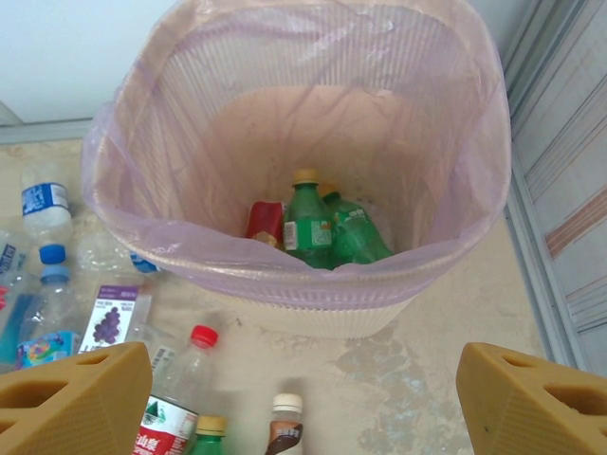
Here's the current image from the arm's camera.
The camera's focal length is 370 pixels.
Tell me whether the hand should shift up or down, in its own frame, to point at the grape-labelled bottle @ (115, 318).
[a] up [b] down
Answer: [b]
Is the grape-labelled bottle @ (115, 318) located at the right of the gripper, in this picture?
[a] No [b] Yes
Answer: [a]
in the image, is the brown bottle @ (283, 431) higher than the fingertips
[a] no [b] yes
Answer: [a]
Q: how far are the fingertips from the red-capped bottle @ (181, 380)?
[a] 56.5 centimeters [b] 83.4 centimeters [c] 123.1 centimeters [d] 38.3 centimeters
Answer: [d]
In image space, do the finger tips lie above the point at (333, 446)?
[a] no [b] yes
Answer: [b]
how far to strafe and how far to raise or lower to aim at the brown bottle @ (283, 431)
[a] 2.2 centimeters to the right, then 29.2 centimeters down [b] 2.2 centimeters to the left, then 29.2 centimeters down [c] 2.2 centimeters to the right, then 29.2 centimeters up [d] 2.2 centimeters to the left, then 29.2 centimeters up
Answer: [b]
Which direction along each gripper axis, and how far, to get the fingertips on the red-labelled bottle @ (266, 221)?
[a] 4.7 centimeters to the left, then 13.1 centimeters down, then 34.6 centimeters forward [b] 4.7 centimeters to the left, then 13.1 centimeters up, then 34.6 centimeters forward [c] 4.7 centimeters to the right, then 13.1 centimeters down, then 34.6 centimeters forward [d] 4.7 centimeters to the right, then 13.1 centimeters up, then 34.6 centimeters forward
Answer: [a]
